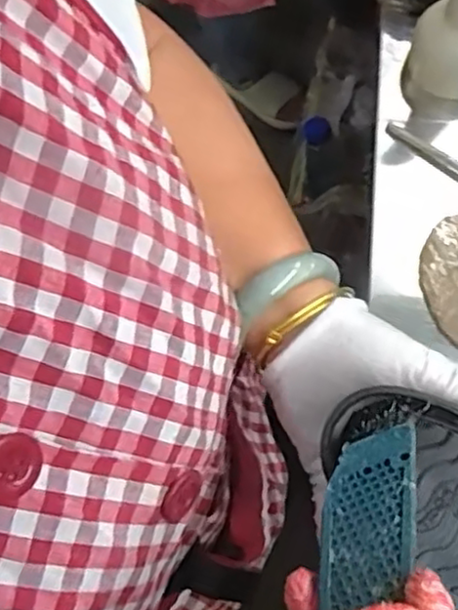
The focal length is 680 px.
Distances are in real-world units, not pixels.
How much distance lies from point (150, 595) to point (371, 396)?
0.431 feet

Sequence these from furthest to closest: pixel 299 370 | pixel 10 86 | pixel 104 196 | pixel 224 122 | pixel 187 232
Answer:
pixel 224 122, pixel 299 370, pixel 187 232, pixel 104 196, pixel 10 86

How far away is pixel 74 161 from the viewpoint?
0.237 metres

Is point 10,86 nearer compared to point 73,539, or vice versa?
point 10,86

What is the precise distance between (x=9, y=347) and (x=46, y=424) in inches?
1.28

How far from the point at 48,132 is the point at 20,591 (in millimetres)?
158

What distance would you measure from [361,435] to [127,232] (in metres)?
0.126

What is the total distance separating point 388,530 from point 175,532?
0.330 feet

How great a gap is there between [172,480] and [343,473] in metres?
0.071

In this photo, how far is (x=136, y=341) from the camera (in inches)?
10.33

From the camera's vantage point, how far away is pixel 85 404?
0.256 m

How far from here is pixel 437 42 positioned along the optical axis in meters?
0.627

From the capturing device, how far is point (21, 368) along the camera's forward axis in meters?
0.244

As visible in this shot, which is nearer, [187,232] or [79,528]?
[79,528]

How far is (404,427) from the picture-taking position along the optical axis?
0.904 ft

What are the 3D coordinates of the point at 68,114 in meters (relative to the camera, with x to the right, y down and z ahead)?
(-0.053, -0.064, 0.239)

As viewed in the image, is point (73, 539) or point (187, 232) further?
point (187, 232)

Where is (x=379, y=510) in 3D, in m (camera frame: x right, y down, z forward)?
(0.058, 0.080, 0.253)

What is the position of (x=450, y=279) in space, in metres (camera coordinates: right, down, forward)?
(0.199, -0.023, 0.586)

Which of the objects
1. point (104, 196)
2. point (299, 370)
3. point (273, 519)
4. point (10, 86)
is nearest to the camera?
point (10, 86)

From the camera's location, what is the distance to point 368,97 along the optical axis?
108.9 cm

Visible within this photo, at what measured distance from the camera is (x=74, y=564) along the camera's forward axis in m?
0.256

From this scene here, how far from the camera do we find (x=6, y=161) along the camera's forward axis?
0.229 meters
